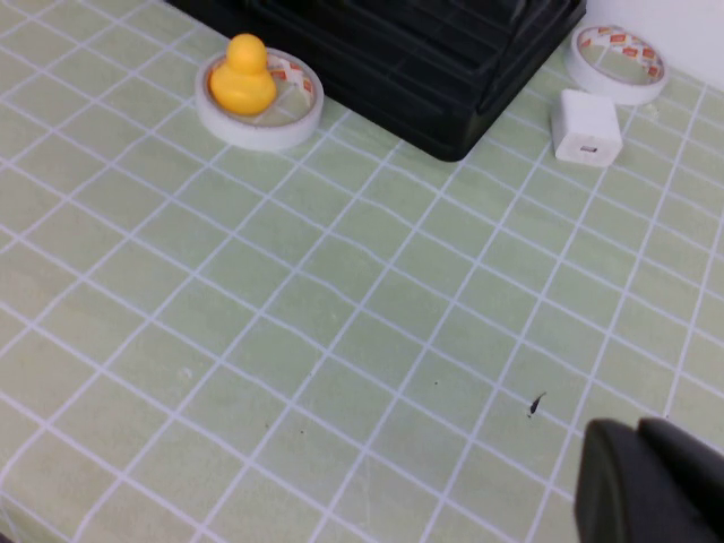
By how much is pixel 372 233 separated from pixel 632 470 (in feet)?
1.219

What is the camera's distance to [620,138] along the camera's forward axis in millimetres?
525

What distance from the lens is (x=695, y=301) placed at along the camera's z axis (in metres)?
0.477

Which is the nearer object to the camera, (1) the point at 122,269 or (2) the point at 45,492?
(2) the point at 45,492

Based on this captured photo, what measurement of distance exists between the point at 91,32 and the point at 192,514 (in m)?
0.379

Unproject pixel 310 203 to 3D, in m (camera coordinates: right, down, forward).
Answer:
(-0.033, -0.057, 0.467)

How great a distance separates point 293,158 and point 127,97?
0.126 metres

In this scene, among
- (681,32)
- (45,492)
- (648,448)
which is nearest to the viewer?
(648,448)

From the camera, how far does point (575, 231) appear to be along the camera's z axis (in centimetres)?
49.6

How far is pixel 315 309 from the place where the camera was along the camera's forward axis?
418mm

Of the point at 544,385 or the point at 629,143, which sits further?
the point at 629,143

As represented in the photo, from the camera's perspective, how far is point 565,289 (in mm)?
463

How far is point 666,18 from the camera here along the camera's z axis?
0.630 meters

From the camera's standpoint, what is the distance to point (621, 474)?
95 millimetres

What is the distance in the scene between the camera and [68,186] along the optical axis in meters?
0.438

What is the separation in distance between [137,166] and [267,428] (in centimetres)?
20.4

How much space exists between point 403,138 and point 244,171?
0.127 m

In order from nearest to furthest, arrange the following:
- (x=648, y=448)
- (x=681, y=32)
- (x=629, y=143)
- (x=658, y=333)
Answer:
(x=648, y=448) → (x=658, y=333) → (x=629, y=143) → (x=681, y=32)

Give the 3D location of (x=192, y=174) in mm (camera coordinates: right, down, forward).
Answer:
(-112, -75, 462)

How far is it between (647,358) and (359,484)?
21.0 cm

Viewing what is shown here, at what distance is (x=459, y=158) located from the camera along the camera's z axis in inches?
20.29

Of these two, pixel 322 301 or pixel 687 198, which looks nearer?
pixel 322 301

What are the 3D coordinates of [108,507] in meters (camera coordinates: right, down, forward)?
(-0.120, 0.106, 0.331)
